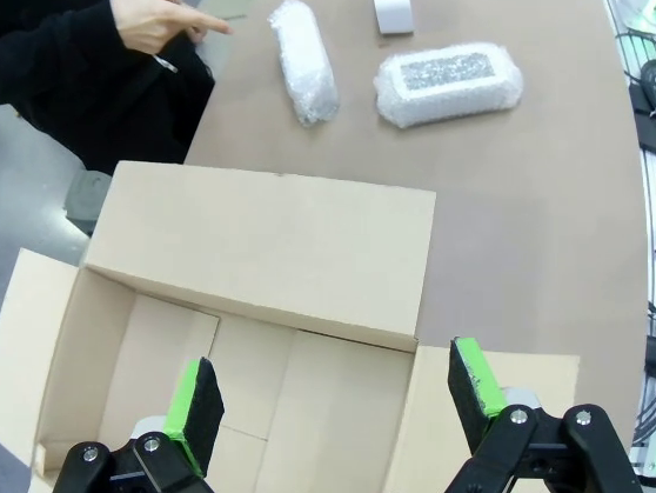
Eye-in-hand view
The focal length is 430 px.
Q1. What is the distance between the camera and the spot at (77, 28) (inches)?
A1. 15.1 inches.

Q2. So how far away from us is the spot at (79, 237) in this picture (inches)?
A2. Its depth is about 68.1 inches.

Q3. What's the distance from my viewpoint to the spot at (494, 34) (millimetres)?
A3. Looks like 520 millimetres.

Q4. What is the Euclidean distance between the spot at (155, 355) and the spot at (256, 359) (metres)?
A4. About 0.129 metres.

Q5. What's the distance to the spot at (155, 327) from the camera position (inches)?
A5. Its depth is about 18.6 inches.

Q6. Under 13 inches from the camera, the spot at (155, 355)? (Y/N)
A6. N.

